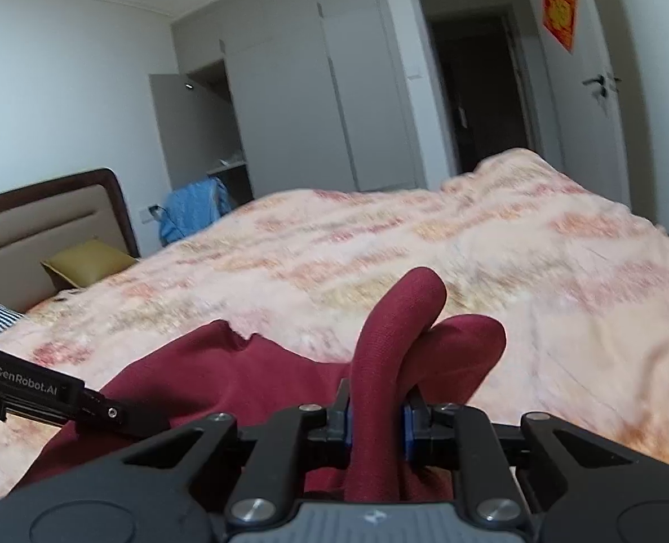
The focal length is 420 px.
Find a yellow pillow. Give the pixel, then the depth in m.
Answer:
[85, 261], 1.731 m

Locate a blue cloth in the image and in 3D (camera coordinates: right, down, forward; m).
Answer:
[192, 213], at (-0.979, -0.403, 2.748)

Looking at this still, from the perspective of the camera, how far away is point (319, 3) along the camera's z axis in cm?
257.1

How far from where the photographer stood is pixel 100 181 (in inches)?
82.28

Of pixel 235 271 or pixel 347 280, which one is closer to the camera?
pixel 347 280

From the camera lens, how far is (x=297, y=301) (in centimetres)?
64.0

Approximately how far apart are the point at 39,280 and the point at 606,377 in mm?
2098

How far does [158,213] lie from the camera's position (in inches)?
108.92

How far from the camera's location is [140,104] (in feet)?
8.720

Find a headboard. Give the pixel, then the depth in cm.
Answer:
(34, 224), 165.0 cm

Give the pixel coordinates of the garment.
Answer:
(215, 370)

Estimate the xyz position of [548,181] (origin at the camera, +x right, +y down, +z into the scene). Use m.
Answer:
(0.508, -0.223, 0.898)

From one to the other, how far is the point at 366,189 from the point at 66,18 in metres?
2.482

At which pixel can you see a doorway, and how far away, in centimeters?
[479,83], 374.8 centimeters

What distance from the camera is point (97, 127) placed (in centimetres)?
230.3

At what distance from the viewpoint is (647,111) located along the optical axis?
1722 mm

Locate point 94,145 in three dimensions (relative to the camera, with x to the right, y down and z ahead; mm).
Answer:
(-1547, -812, 2274)

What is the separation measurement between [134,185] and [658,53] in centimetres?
323.7

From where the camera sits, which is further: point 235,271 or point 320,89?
point 320,89

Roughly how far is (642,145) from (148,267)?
8.460 feet

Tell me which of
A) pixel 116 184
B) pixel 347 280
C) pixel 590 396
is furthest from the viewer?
pixel 116 184

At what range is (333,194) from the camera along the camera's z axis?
176.9cm
